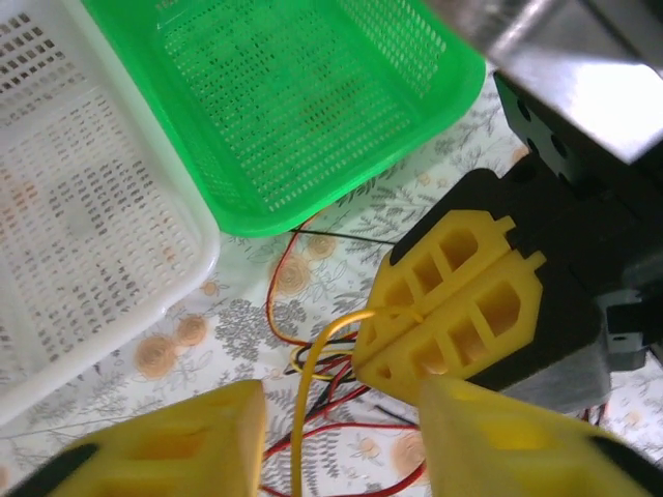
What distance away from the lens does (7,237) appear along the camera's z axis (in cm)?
41.9

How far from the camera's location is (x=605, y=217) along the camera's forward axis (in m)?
0.084

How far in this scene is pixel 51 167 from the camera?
0.436 metres

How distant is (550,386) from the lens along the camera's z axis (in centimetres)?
9.0

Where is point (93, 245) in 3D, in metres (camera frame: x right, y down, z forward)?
(-0.245, -0.003, 0.407)

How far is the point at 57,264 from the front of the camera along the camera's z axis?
1.330ft

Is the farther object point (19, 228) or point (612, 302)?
point (19, 228)

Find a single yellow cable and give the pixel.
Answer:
(303, 409)

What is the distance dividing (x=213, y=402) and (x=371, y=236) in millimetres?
317

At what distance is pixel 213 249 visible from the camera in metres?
0.288

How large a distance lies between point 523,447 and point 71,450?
3.04 inches

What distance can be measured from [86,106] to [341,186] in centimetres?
34.4

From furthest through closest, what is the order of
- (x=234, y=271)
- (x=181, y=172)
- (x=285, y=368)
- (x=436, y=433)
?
(x=234, y=271) → (x=285, y=368) → (x=181, y=172) → (x=436, y=433)

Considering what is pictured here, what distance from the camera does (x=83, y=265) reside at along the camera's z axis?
40.5cm

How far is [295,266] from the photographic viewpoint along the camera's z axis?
0.387 m

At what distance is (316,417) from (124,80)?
0.330 m

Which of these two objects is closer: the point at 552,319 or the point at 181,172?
the point at 552,319

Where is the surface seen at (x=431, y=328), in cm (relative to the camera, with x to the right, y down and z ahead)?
(2.6, 2.1, 10.7)
